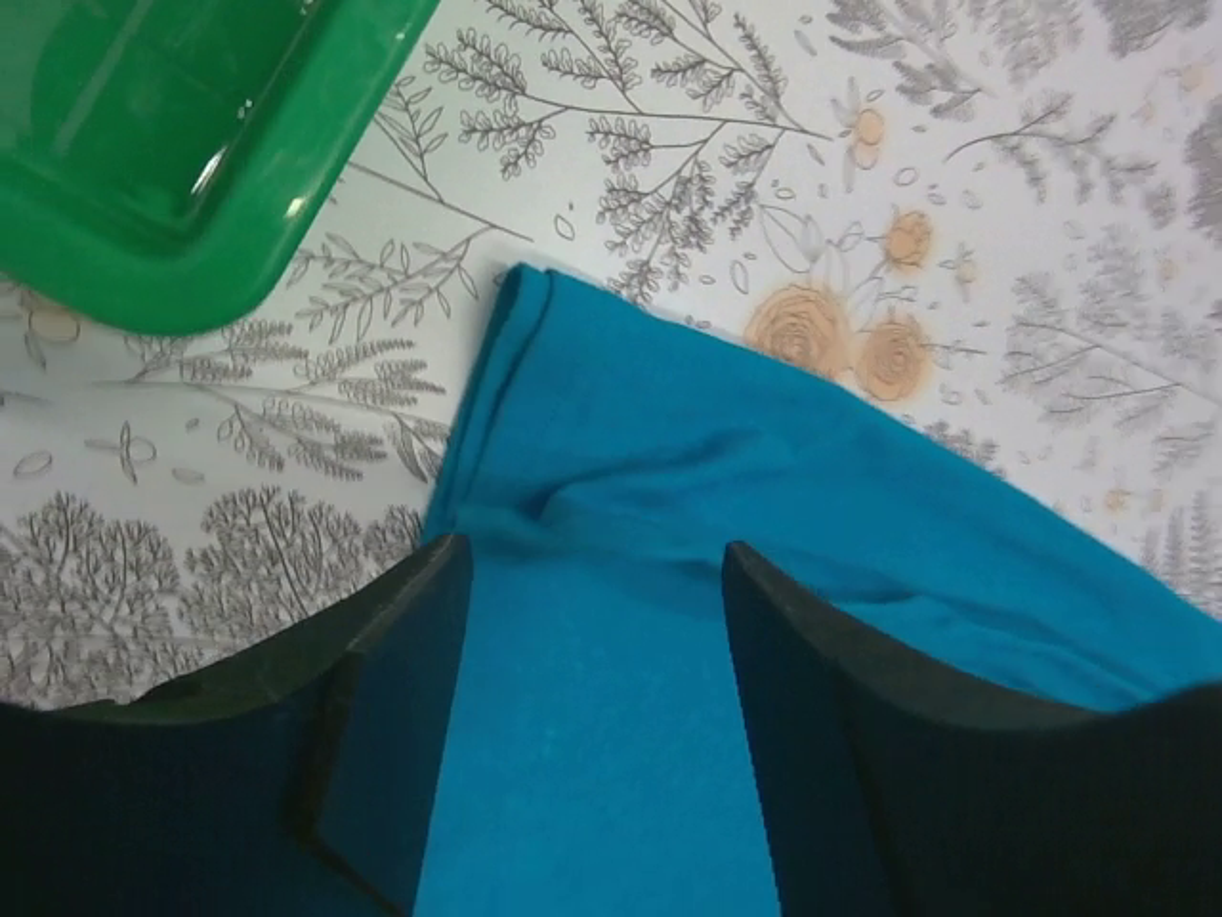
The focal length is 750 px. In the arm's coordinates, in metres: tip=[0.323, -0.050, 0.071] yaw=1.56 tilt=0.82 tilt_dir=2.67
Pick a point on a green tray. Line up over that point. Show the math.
Green tray: pixel (180, 134)
Spot straight below the gripper: (504, 504)
Gap right in the picture ~ -0.070 m
Gap up in the picture ~ 0.084 m
Picture right, in the arm's axes = (cos(yaw), sin(yaw)) = (cos(1.56), sin(1.56)) = (0.011, 1.000)
Picture up, in the arm's axes = (-sin(yaw), cos(yaw)) = (-1.000, 0.011)
Move = gap right * picture right + gap up * picture up = -0.070 * (0.011, 1.000) + 0.084 * (-1.000, 0.011) = (-0.085, -0.069) m
New position = tip + move = (0.323, -0.050) + (-0.085, -0.069) = (0.238, -0.119) m
Distance to move = sqrt((-0.085)**2 + (-0.069)**2) = 0.109 m
Lined up already (within 0.02 m)? 0.109 >= 0.02, so no
